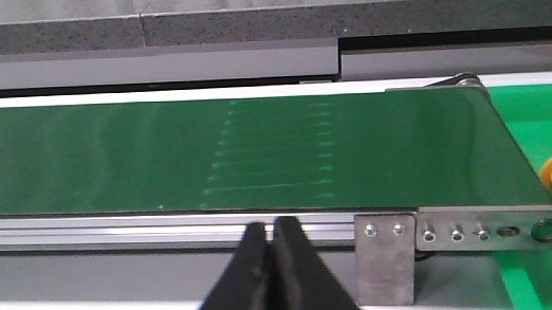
Verify: width of the metal bracket @ (384, 235) > 7.2 cm? Write 1 for yes and 0 for no. 0
How much distance separates the camera from the metal bracket @ (384, 235)? Use centimetres. Digits only. 29.1
